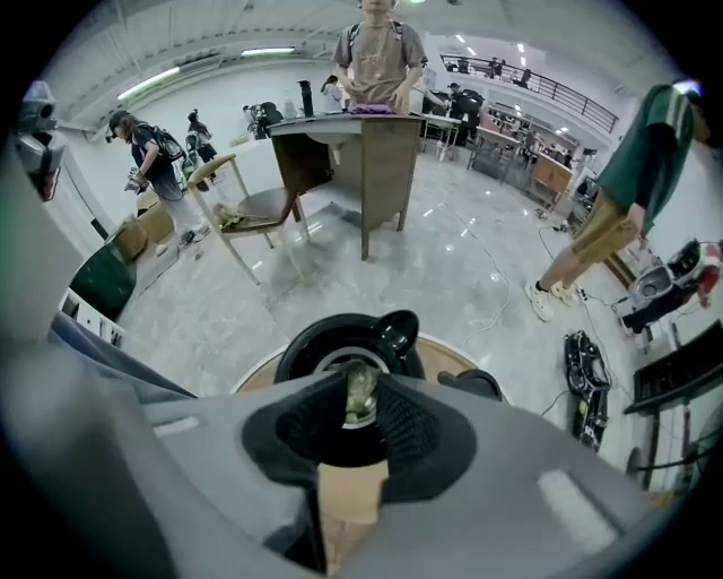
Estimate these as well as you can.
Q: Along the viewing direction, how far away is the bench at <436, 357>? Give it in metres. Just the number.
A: 0.283
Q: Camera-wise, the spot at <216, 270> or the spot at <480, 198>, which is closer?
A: spot at <216, 270>
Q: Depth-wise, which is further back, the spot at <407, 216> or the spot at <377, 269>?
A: spot at <407, 216>
